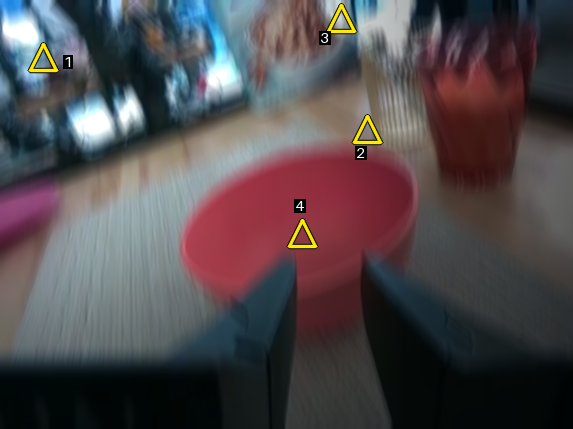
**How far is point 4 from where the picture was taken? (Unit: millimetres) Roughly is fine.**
about 299 millimeters

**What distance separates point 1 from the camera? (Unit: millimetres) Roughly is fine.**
about 636 millimeters

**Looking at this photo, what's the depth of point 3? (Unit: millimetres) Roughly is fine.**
about 621 millimeters

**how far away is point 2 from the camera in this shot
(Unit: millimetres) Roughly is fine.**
about 488 millimeters

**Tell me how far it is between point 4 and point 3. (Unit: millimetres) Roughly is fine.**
about 468 millimeters

